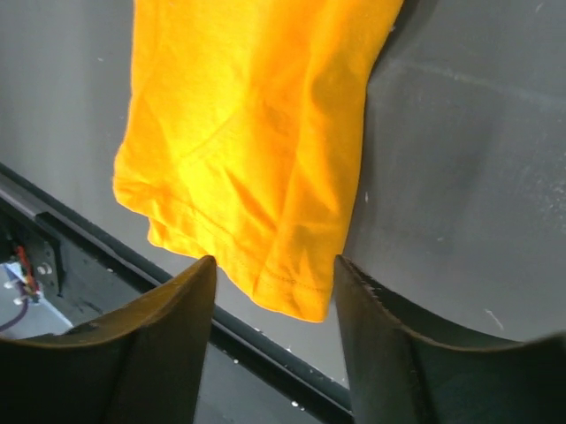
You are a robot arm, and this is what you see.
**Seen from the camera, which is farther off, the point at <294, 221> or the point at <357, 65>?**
point at <294, 221>

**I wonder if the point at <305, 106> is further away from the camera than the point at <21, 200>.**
No

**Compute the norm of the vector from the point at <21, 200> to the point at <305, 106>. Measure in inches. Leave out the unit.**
15.4

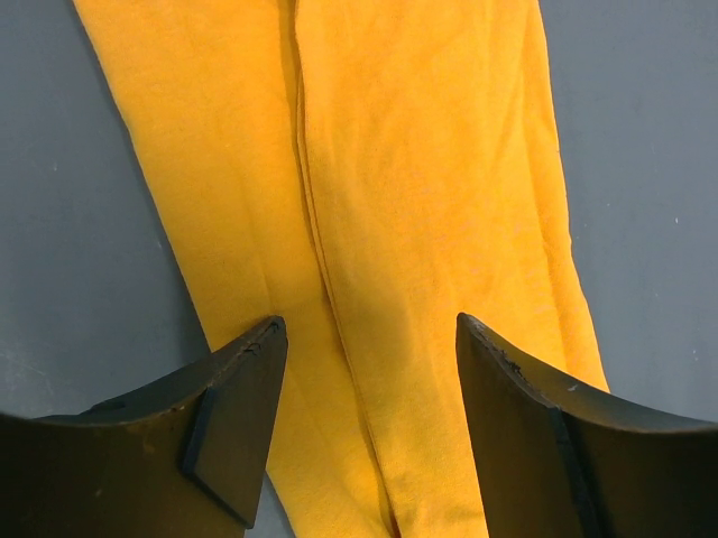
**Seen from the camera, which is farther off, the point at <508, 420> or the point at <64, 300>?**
point at <64, 300>

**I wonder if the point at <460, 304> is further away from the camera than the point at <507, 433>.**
Yes

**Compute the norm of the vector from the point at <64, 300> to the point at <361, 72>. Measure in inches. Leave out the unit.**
5.0

